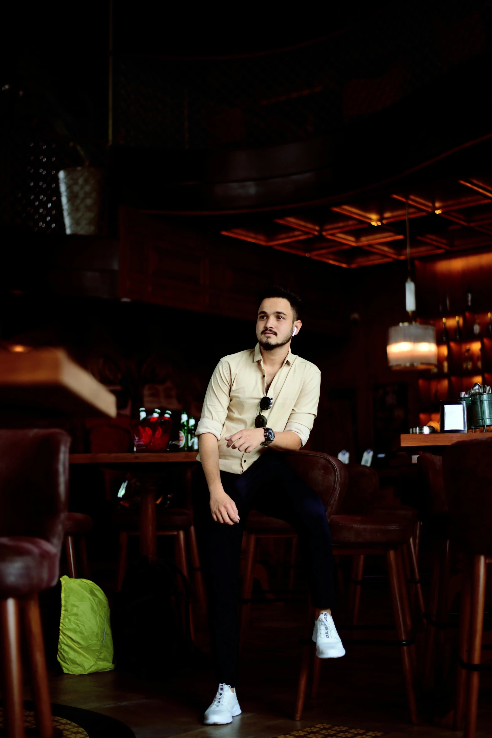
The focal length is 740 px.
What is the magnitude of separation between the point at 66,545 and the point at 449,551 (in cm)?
185

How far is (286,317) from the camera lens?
9.13ft

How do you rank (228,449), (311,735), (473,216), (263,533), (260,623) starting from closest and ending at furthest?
(311,735), (228,449), (263,533), (260,623), (473,216)

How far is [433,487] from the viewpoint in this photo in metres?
2.80

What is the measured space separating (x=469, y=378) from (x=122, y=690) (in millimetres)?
6206

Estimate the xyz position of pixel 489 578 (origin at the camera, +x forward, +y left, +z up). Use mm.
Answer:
(3355, -1108, -954)

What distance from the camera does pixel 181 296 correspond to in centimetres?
712

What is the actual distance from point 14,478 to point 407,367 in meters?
5.49

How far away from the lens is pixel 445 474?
6.98 ft

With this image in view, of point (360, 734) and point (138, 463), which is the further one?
point (138, 463)

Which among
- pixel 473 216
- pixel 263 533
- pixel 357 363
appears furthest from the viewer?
pixel 357 363

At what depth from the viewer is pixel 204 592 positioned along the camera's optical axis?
4344 millimetres

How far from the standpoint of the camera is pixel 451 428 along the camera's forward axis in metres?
3.58

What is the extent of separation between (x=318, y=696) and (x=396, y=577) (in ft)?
1.91

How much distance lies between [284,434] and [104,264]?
4346mm

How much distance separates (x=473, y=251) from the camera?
324 inches

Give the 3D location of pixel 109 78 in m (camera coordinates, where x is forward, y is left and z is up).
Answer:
(7.13, 1.32, 2.80)

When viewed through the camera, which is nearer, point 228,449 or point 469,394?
point 228,449

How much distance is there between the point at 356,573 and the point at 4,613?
2.28 m

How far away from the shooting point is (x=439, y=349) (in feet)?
27.1

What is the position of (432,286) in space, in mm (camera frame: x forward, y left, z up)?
(8539, -2155, 959)

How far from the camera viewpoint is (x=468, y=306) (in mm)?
8148

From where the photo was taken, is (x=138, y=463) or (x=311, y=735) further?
(x=138, y=463)
